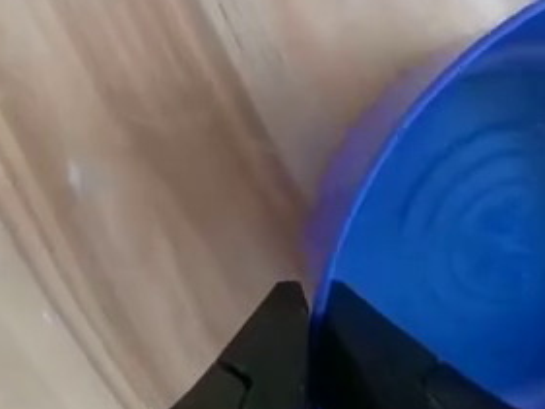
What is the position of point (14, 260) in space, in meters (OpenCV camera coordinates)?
(-0.060, 0.013, 0.143)

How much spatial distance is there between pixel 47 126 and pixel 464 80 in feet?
0.295

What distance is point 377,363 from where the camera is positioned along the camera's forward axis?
0.074 metres

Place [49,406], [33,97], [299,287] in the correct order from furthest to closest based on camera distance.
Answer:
1. [49,406]
2. [33,97]
3. [299,287]

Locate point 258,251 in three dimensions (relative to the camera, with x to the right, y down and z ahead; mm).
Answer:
(-3, 11, 148)

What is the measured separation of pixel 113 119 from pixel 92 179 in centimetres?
1.5

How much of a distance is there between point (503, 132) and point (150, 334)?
9.5 cm

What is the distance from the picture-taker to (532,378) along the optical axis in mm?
160

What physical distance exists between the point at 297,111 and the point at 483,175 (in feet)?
0.148

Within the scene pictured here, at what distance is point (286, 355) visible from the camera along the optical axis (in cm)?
7.6

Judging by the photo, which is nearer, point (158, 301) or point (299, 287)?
point (299, 287)

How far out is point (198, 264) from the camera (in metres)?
0.148

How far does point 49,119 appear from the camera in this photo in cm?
13.4

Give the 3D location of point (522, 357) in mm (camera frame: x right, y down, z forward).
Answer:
(63, 38, 159)

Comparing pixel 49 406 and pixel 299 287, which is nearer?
pixel 299 287

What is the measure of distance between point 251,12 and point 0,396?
0.110 metres

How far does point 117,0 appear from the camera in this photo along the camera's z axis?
12.9cm

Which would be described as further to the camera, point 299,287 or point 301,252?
point 301,252

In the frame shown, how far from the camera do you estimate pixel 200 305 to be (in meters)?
0.151

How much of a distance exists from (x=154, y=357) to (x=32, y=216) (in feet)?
0.148

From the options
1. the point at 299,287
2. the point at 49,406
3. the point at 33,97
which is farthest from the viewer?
the point at 49,406

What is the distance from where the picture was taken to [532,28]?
4.88 inches

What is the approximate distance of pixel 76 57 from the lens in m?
0.131
